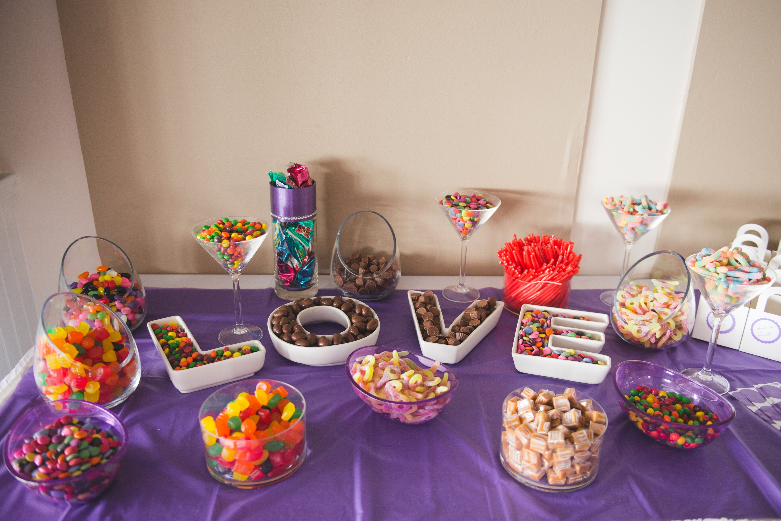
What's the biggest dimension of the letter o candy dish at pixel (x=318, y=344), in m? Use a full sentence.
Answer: The physical length of the letter o candy dish at pixel (x=318, y=344) comes to roughly 0.20 metres.
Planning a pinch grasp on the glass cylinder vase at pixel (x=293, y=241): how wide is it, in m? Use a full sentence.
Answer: The glass cylinder vase at pixel (x=293, y=241) is roughly 0.08 metres across.
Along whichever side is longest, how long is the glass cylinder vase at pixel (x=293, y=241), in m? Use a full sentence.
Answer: The estimate for the length of the glass cylinder vase at pixel (x=293, y=241) is 0.23 metres.
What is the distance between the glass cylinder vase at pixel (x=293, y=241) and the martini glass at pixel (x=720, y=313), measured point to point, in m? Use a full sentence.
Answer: As the crow flies, the glass cylinder vase at pixel (x=293, y=241) to the martini glass at pixel (x=720, y=313) is 0.82 metres.
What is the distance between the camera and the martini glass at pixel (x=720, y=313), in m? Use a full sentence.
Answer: From where the picture was taken, the martini glass at pixel (x=720, y=313) is about 1.23 metres away.
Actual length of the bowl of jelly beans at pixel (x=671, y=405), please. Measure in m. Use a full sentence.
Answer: In the real world, the longest dimension of the bowl of jelly beans at pixel (x=671, y=405) is about 0.20 metres.
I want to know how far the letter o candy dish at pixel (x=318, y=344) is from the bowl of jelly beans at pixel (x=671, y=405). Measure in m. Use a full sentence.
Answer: From the letter o candy dish at pixel (x=318, y=344) to the bowl of jelly beans at pixel (x=671, y=405) it is 0.60 metres.
